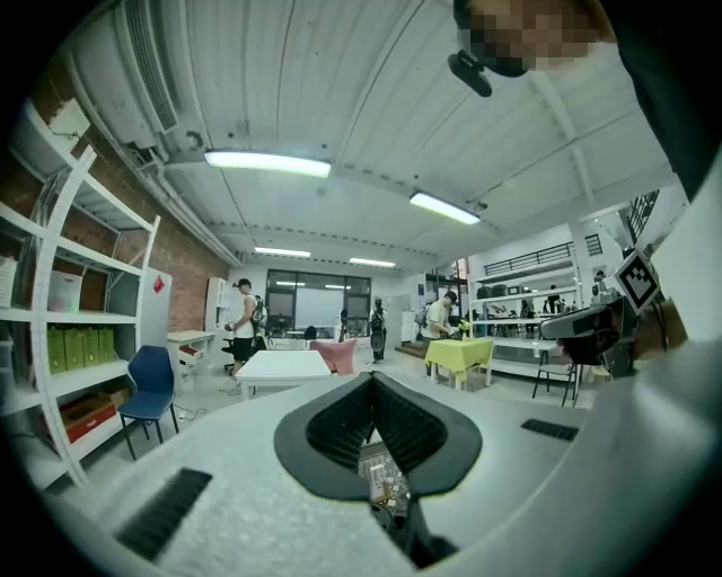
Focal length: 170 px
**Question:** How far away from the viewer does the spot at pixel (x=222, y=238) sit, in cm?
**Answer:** 322.3 cm from the camera.

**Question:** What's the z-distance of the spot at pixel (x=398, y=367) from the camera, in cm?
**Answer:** Looks like 340.4 cm.

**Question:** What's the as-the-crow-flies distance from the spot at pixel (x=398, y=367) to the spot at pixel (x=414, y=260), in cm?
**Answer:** I'd say 284.3 cm.

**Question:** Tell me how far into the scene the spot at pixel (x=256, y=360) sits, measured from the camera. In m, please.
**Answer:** Roughly 1.166 m.

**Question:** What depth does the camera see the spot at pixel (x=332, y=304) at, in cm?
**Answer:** Depth: 524.9 cm.

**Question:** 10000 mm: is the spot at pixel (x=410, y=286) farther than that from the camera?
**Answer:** no

